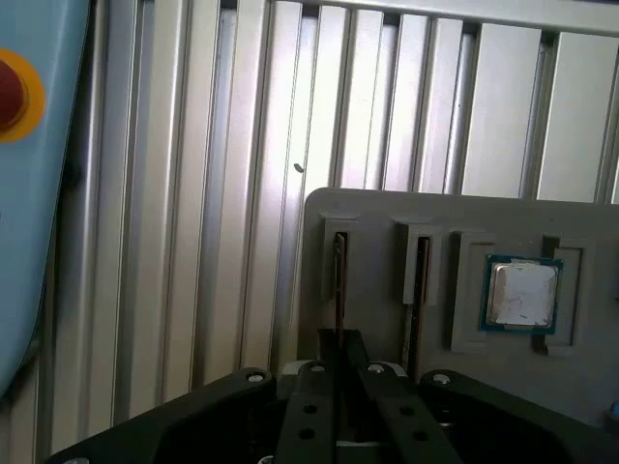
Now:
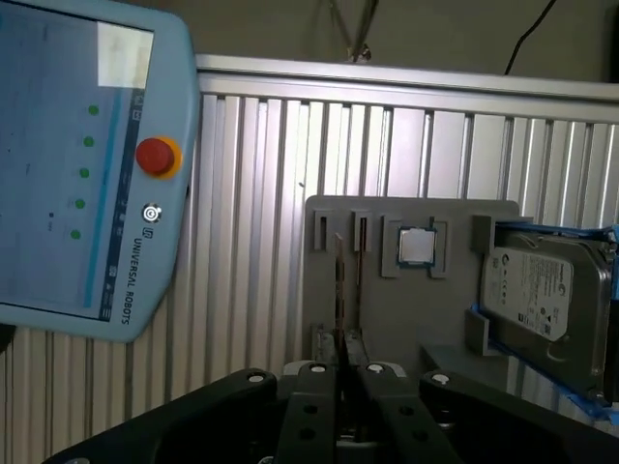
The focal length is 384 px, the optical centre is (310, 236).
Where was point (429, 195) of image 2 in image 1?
[542, 195]
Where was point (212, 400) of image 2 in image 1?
on the gripper
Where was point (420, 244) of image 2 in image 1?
[529, 290]
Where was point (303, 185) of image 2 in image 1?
[302, 168]
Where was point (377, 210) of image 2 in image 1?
[446, 221]
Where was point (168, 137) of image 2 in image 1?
[16, 56]
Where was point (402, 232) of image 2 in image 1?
[496, 267]
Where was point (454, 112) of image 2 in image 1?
[598, 36]
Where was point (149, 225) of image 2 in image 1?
out of view
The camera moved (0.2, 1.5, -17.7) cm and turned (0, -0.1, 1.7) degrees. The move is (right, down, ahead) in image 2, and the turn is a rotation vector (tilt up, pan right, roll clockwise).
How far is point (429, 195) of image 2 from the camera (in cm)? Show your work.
In image 1: (542, 195)
Lens distortion: small
Corrected for the turn = (542, 195) rotated by (0, 0.1, -1.7) degrees = (542, 188)
Disparity in x = 542 − 429 = 113 px
Pixels from centre = 542 − 310 = 232 px
Depth = (focal length × move right − pixels from centre × move ahead) / disparity = (384 × 0.2 − 232 × (-17.7)) / 113 = (76.8 − (-4106.4)) / 113 = 4183.2 / 113 = 37.0 cm
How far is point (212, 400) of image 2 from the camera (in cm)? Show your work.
In image 1: it moves with the camera, so can't triangulate
Depth by eye ≈ 9.4 cm
